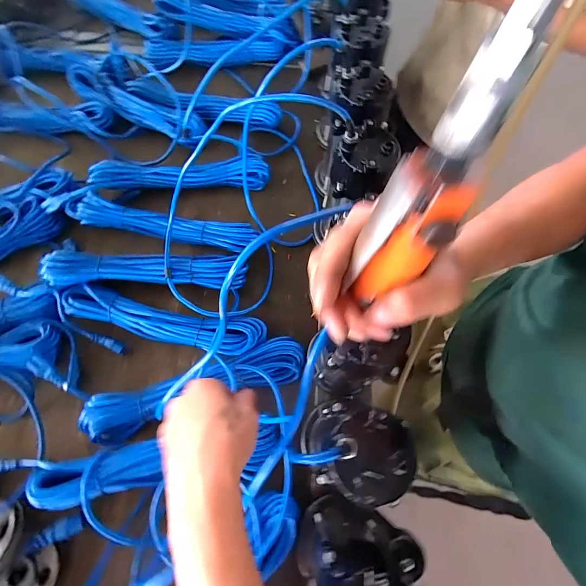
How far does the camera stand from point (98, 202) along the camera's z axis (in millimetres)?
630

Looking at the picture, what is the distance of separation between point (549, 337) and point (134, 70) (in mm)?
1031

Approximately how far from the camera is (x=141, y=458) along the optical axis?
47.7cm

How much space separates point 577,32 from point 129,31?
105.9 centimetres

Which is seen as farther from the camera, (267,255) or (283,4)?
(283,4)

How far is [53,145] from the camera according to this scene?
76.0 cm

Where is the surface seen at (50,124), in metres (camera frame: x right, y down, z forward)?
(-0.549, -0.380, 0.741)

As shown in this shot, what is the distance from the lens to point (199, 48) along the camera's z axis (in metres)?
0.823

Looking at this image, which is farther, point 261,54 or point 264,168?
point 261,54

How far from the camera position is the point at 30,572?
0.446 m

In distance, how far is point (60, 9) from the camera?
0.936m

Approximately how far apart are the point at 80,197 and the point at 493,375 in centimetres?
73.5

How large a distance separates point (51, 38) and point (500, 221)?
3.950 ft

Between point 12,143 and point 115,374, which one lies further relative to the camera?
point 12,143

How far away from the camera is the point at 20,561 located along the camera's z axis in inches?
17.72

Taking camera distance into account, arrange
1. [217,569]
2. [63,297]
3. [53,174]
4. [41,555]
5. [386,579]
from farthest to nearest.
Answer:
[53,174]
[63,297]
[41,555]
[386,579]
[217,569]

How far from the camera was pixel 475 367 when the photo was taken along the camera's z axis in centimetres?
43.0

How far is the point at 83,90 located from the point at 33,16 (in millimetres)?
458

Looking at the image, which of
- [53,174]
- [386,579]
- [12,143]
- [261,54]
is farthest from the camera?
[261,54]

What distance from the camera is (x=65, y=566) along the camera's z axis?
1.539ft

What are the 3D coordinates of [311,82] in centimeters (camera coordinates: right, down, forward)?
(4.9, -55.2, 85.5)

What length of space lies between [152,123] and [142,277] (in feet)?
1.252

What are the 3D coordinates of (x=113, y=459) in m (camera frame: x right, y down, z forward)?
(-0.263, 0.244, 0.480)
